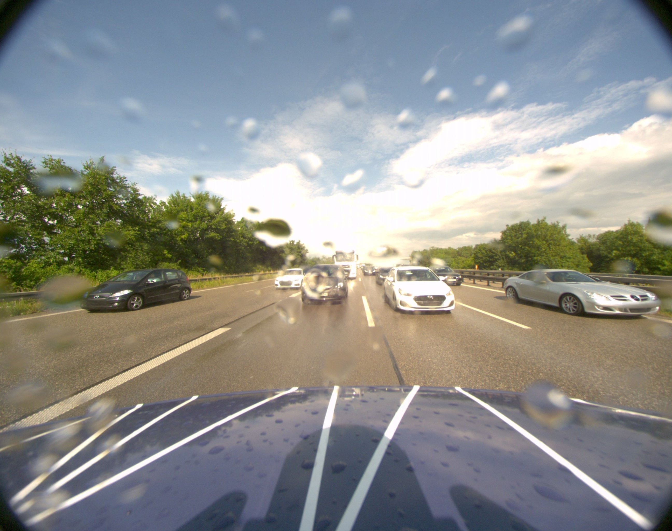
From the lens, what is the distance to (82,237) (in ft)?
48.3

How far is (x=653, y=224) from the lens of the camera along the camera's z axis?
29.1 metres

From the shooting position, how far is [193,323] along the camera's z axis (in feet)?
23.5

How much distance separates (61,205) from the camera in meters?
14.5

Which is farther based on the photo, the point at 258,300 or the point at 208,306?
the point at 258,300

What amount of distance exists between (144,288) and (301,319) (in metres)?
6.57

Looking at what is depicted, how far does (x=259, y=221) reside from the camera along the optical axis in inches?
1494

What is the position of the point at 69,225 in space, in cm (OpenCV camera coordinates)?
(-1702, -274, 1502)

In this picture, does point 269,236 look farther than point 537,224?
No

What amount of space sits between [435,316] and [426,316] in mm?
268

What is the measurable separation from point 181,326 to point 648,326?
484 inches

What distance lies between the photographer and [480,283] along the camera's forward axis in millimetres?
19996

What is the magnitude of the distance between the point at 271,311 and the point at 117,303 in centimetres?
527

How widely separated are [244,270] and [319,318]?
96.0 feet

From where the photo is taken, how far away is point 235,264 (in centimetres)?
3076

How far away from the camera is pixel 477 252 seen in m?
65.8

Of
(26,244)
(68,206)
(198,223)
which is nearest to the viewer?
(68,206)

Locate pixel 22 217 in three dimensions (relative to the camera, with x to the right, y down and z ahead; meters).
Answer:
(-22.98, -3.66, 17.26)

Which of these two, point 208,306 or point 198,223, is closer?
point 208,306

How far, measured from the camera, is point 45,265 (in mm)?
13645

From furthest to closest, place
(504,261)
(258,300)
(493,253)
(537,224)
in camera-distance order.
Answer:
(493,253), (504,261), (537,224), (258,300)

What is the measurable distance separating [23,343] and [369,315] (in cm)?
859

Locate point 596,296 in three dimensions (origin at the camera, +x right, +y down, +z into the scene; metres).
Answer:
(7.16, 0.77, 6.51)
